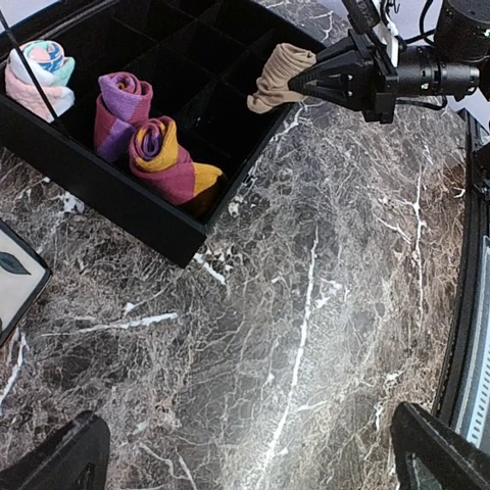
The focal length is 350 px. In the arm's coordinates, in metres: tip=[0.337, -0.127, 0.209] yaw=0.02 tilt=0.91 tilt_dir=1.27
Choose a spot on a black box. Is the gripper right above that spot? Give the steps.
Black box: pixel (201, 51)
Going straight down, the gripper lands at: (161, 408)
Error right in the image ≈ 0.003 m
Error up in the image ≈ 0.381 m
Image right, in the arm's axes = (cos(yaw), sin(yaw)) = (cos(0.02), sin(0.02)) = (1.000, 0.020)
Image up, in the arm's axes = (-sin(yaw), cos(yaw)) = (-0.020, 1.000)
Move = error right * image right + error up * image up = 0.003 * (1.000, 0.020) + 0.381 * (-0.020, 1.000) = (-0.005, 0.381) m
Goal = tip + move = (0.337, -0.127) + (-0.005, 0.381) = (0.332, 0.254) m
Length of the move = sqrt((-0.005)^2 + 0.381^2) = 0.381 m
Lined up (within 0.02 m)? 0.381 >= 0.02, so no
